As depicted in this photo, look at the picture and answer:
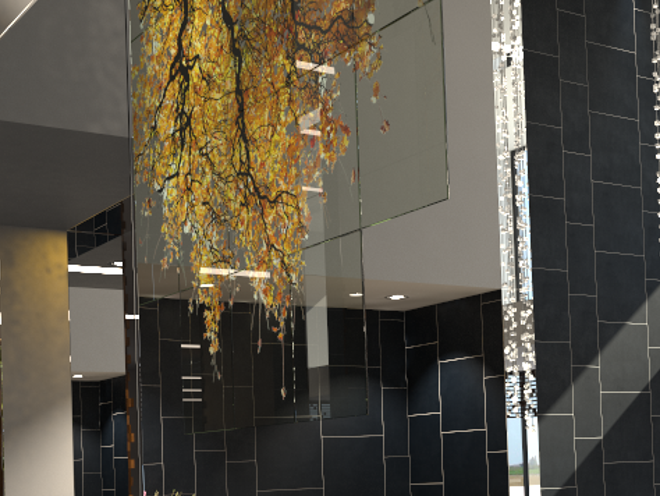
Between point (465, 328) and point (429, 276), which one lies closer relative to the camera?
point (429, 276)

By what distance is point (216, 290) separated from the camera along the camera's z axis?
180 inches

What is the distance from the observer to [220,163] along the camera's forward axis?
181 inches

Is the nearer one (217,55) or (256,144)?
(256,144)

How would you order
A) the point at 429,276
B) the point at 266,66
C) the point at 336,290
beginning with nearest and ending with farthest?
the point at 336,290
the point at 266,66
the point at 429,276

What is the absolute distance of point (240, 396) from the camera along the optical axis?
4342mm

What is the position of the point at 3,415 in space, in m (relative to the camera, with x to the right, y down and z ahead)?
(-0.68, 0.36, 2.57)

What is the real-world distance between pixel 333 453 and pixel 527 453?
1.58 meters

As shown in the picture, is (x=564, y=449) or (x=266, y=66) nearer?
(x=266, y=66)

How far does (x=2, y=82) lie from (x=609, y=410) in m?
7.34

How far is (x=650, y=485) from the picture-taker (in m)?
9.36

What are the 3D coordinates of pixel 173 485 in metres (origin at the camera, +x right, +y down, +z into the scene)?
(-1.14, 1.72, 8.69)

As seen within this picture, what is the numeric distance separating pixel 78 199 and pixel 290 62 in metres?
1.57

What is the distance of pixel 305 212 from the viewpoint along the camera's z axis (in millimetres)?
4010

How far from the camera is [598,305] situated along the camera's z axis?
9.37 m

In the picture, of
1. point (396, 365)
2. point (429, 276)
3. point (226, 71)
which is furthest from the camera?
point (396, 365)

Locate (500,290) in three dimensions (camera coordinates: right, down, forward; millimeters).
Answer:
(1266, 315, 8905)

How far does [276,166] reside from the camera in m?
4.21

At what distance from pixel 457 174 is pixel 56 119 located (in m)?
6.30

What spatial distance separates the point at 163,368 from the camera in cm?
882

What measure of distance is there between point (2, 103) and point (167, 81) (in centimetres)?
238

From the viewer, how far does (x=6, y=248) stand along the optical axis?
2.64 m

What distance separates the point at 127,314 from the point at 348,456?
6.92 metres
